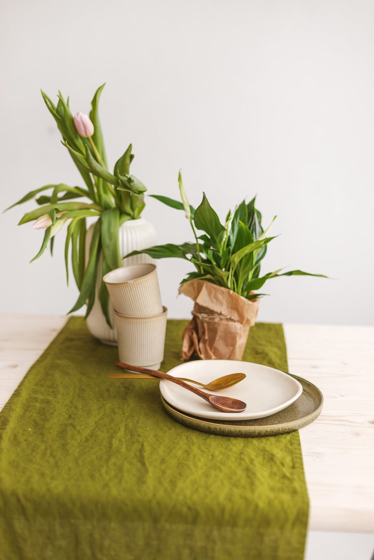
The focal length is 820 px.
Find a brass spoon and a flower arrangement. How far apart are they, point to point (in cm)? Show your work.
Brass spoon: at (208, 386), depth ≈ 111.7 cm
Flower arrangement: at (100, 205), depth ≈ 133.0 cm
Gap in the image plane ≈ 31.6 cm
Depth gap = 133.0 − 111.7 = 21.3 cm
Total distance = √(gap in the image plane² + depth gap²) = √(31.6² + 21.3²) = 38.1 cm
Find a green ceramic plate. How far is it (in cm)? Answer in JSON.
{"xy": [259, 425], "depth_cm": 103.2}
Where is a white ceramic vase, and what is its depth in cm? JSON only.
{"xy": [127, 245], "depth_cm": 129.6}
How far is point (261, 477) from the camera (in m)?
0.943
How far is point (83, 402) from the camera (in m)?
1.120
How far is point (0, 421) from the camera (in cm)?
105.9
